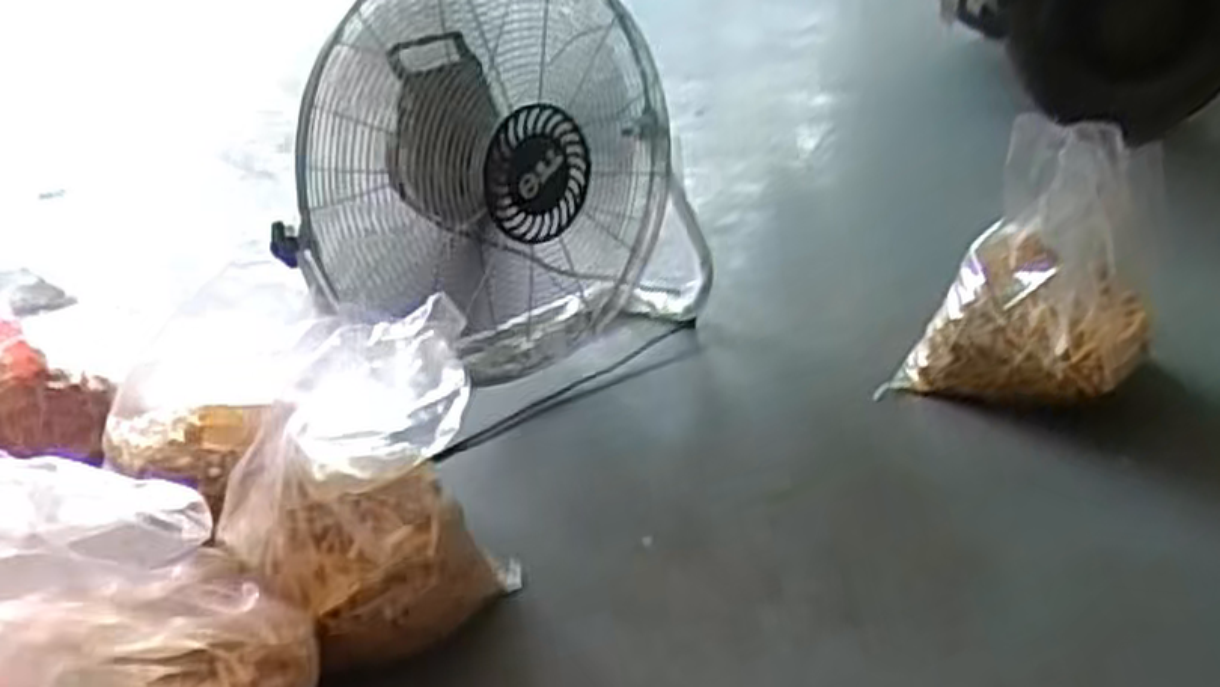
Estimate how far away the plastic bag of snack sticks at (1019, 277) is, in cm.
135.4
